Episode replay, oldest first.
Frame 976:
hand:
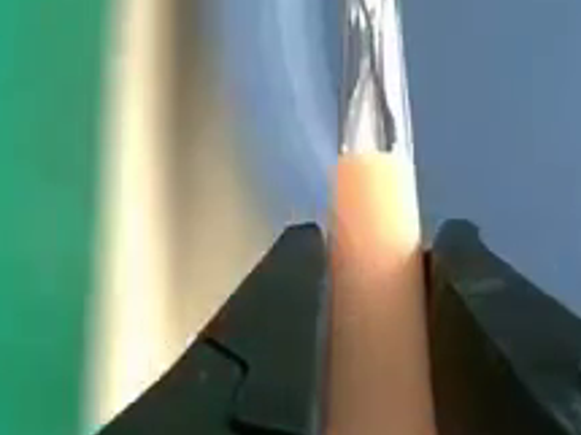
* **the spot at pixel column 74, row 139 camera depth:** 22.7 cm
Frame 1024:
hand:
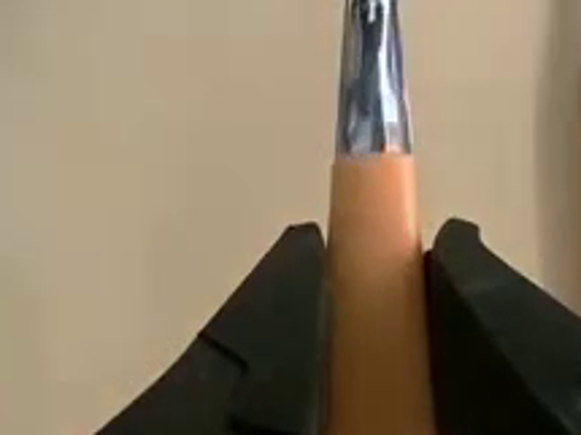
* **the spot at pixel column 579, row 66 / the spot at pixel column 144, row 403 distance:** 17.3 cm
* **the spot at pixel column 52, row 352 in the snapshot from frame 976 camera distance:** 21.9 cm
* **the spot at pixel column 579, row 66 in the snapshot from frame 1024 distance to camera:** 21.1 cm
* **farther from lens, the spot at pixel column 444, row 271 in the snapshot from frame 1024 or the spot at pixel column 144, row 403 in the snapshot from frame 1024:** The spot at pixel column 444, row 271 in the snapshot from frame 1024
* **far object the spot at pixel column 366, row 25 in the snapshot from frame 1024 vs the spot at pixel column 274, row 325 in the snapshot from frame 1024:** The spot at pixel column 366, row 25 in the snapshot from frame 1024
